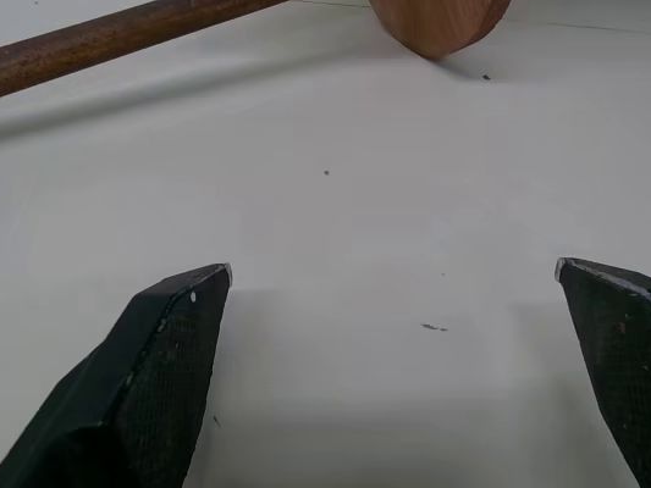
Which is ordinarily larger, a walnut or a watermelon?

A watermelon

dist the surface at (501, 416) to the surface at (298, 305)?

2.0 in.

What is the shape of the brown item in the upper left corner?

Long, straight and rod-like

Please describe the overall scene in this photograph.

Two dark gripper fingers extend into the view from the lower left and lower right, above a pale, smooth surface with a few small dark marks. At the top left, a reddish-brown rod crosses the corner of the view at an angle. A brown object with a curved lower edge and a wood-like appearance is partly visible at the top, to the right of the rod.

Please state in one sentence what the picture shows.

The picture shows two dark gripper fingers over a pale, lightly marked surface, with a brown rod and a rounded, wood-like object partly visible at the top.

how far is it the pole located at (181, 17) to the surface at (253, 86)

1.6 in.

